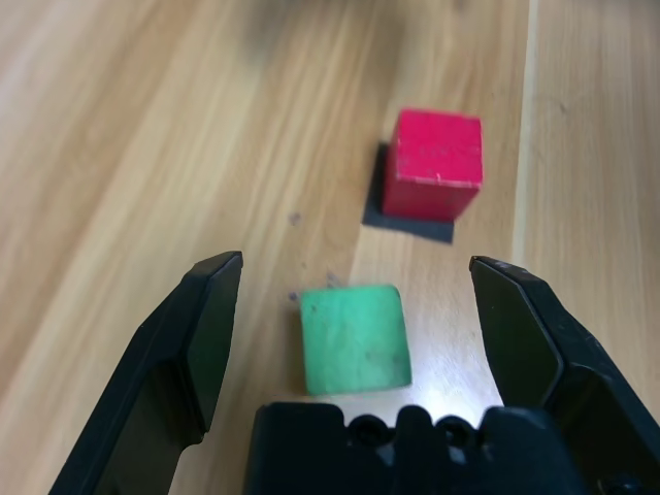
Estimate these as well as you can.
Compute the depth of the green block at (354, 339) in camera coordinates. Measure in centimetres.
around 15.4 centimetres
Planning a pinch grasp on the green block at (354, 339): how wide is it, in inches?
around 1.5 inches
